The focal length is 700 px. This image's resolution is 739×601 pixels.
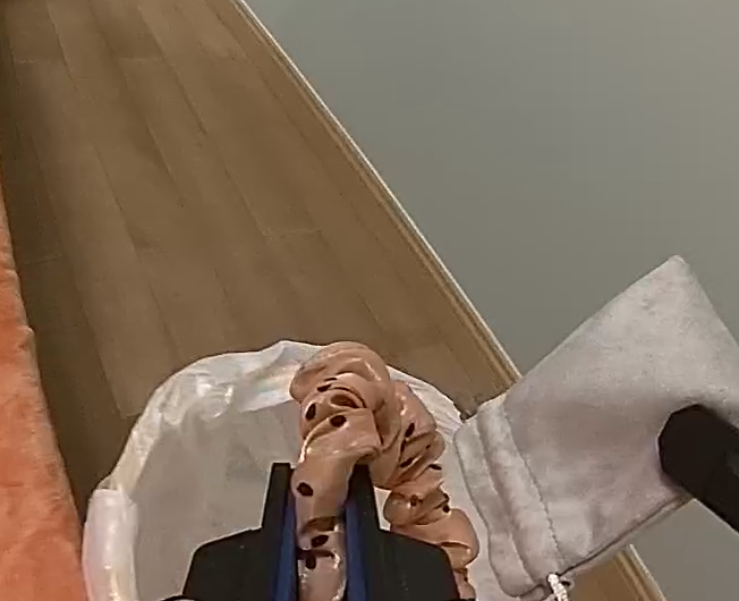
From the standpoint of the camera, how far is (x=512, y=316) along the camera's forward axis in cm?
114.1

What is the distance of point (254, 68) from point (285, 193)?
1.509 feet

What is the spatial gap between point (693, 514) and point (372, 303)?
2.122 ft

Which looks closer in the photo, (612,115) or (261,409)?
(261,409)

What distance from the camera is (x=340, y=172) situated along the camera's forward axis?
4.641 feet

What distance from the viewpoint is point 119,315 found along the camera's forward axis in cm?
99.8

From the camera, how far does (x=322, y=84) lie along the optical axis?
146.8 cm

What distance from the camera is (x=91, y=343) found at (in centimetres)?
94.7

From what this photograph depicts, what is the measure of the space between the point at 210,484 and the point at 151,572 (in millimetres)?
108

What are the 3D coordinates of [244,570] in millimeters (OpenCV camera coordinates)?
(-18, 39, 94)

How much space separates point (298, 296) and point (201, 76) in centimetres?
66.3

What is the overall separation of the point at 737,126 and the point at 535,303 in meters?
0.440

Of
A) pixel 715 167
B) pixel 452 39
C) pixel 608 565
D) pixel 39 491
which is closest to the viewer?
pixel 39 491

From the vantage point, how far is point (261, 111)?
4.928ft

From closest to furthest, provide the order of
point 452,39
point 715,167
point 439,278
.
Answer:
point 715,167, point 452,39, point 439,278

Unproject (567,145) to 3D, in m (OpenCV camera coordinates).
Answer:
(0.297, -0.230, 0.998)

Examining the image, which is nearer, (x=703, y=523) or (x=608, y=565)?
(x=703, y=523)

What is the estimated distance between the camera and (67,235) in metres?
1.061

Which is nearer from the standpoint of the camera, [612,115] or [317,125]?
[612,115]

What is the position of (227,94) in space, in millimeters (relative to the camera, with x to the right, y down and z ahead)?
(-315, -463, 1499)

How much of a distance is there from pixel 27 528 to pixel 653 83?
886 millimetres

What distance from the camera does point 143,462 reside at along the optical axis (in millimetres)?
316

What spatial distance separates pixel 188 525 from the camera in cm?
37.8
